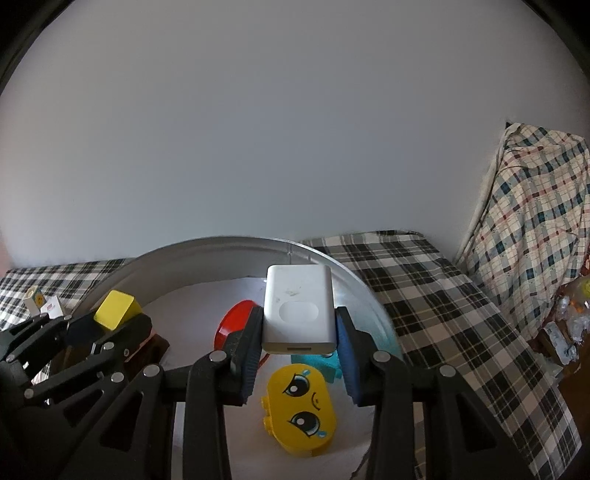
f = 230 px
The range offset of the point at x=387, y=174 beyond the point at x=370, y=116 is 53 millimeters.
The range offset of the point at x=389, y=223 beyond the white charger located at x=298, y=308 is 268 millimeters.
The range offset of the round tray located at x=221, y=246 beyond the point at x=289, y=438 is 146 millimeters.
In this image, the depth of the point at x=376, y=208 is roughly 359 millimeters.
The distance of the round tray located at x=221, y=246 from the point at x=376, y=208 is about 256 millimeters.
